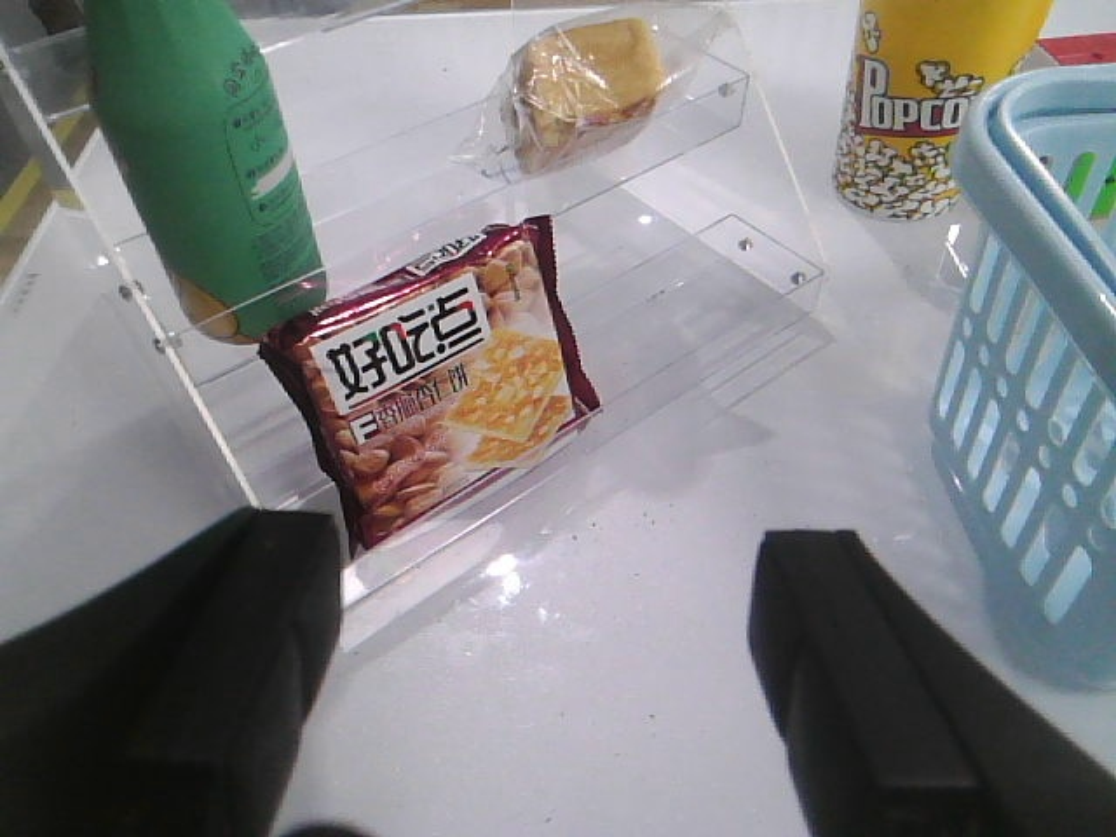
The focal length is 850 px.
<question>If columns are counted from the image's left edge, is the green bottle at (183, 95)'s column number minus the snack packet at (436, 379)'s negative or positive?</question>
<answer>negative</answer>
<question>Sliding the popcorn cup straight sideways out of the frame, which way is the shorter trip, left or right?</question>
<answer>right</answer>
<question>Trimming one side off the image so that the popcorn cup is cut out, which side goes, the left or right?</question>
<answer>right</answer>
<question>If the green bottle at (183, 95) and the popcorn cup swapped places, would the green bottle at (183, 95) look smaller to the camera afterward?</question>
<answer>yes</answer>
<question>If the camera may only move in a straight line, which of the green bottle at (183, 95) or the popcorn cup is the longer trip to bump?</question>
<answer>the popcorn cup</answer>
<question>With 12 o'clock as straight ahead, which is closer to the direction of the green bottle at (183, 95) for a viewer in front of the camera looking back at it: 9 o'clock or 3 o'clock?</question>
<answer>3 o'clock</answer>
